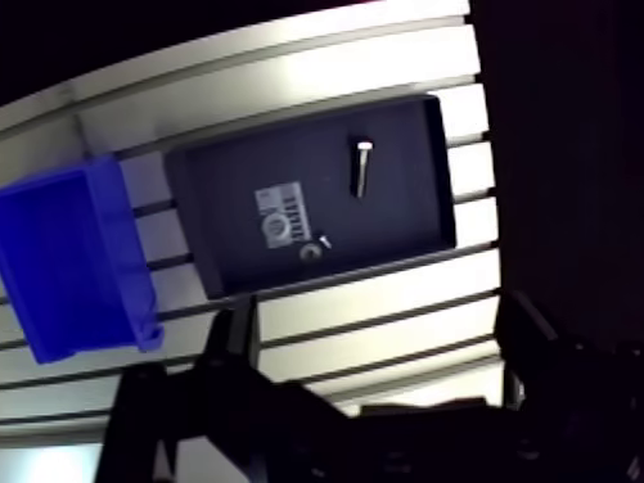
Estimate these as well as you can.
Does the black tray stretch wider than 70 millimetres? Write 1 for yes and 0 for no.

1

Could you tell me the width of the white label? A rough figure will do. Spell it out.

Thirty-four millimetres.

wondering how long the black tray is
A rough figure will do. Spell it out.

Two hundred eleven millimetres.

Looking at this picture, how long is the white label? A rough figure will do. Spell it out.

Fifty millimetres.

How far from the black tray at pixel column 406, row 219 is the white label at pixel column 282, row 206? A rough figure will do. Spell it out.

One hundred four millimetres.

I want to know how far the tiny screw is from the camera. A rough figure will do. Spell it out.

Four hundred two millimetres.

